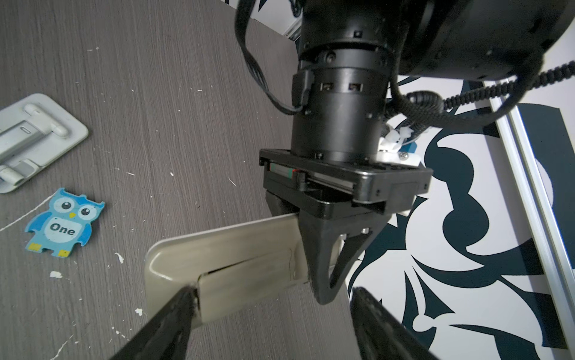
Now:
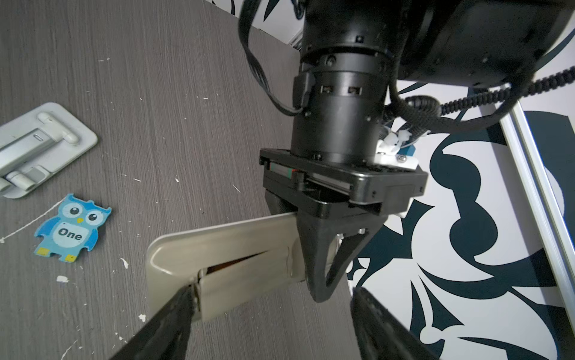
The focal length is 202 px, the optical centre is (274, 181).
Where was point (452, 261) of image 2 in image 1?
[445, 252]
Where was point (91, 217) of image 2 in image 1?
[83, 211]
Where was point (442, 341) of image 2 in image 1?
[434, 329]
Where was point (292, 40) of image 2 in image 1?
[287, 30]
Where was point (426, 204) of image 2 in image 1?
[421, 196]
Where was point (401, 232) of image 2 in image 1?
[395, 224]
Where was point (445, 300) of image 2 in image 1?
[438, 290]
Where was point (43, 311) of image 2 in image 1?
[37, 307]
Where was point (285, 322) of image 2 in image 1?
[282, 314]
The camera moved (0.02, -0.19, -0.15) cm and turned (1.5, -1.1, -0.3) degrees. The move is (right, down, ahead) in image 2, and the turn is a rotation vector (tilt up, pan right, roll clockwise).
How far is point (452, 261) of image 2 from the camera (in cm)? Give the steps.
Match in image 1: (445, 252)
Lens distortion: small
Without the rotation = (445, 252) rotated by (-1.5, 1.1, 0.3) degrees = (453, 260)
Shift in x = 453 − 452 = 1 px, too small to triangulate
Depth ≈ 46.2 cm
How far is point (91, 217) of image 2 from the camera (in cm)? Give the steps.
Match in image 1: (83, 211)
Lens distortion: small
Without the rotation = (83, 211) rotated by (-1.5, 1.1, 0.3) degrees = (89, 215)
Shift in x = 89 − 91 = -2 px, too small to triangulate
Depth ≈ 25.8 cm
